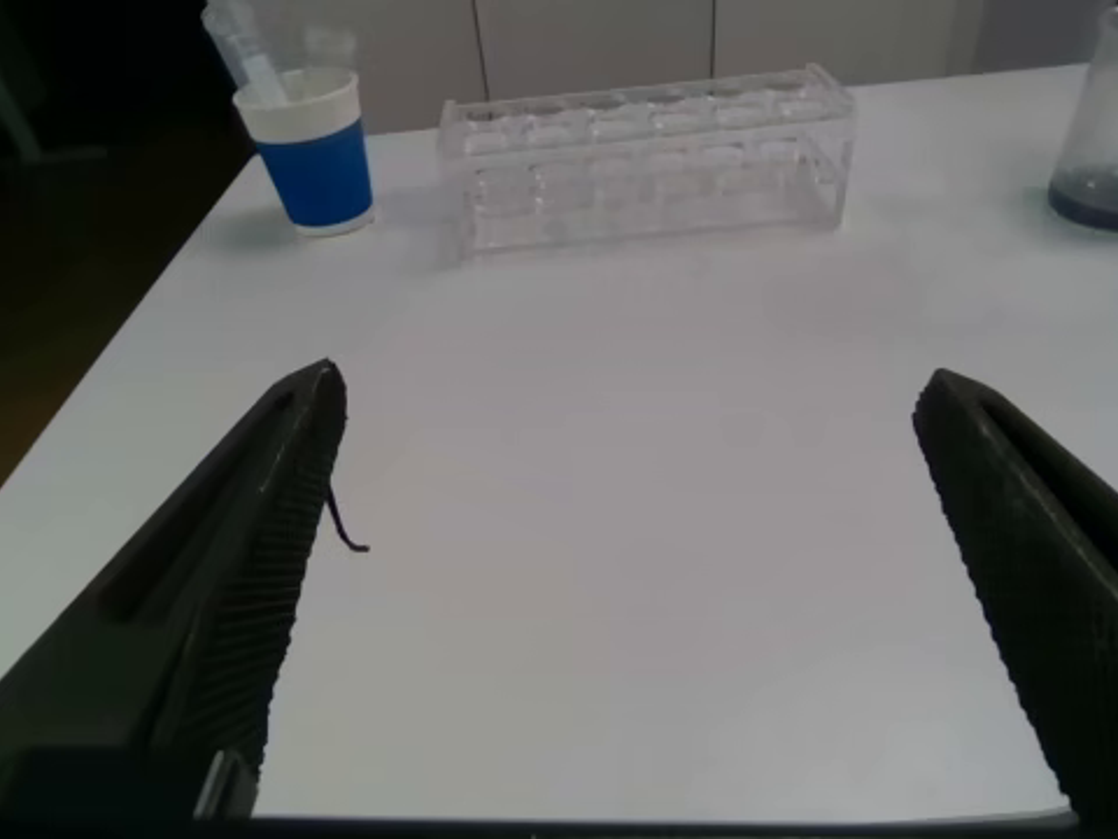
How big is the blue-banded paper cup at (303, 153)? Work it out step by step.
True size ≈ 10.0 cm
Endpoints: (293, 72), (313, 234)
Size in the image = √((313 − 293)² + (234 − 72)²) = 163 px
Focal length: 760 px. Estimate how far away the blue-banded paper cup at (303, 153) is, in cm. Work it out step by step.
Depth = focal length × true size / size in the image = 760 × 10.0 / 163 = 46.6 cm
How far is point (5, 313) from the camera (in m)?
2.094
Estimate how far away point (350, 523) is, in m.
0.308
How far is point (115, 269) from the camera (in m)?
2.227
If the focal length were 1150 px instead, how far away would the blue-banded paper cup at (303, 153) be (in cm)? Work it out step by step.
Depth = focal length × true size / size in the image = 1150 × 10.0 / 163 = 70.6 cm
